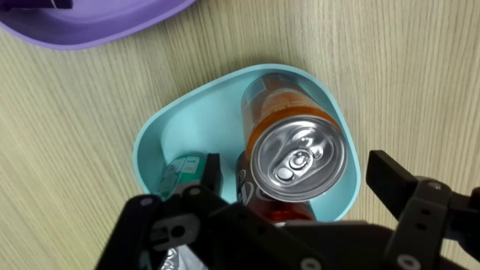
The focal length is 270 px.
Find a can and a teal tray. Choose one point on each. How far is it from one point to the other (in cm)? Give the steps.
Can: at (295, 141), depth ≈ 14.7 cm
Teal tray: at (195, 126), depth ≈ 25.3 cm
Gap across the image ≈ 7.2 cm
Depth gap = 25.3 - 14.7 = 10.6 cm
Total distance = √(gap across the image² + depth gap²) = √(7.2² + 10.6²) = 12.8 cm
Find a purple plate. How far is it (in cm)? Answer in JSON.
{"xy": [102, 21], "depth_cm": 21.2}
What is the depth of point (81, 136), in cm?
25.7
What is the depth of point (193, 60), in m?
0.231
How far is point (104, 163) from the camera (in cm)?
27.1
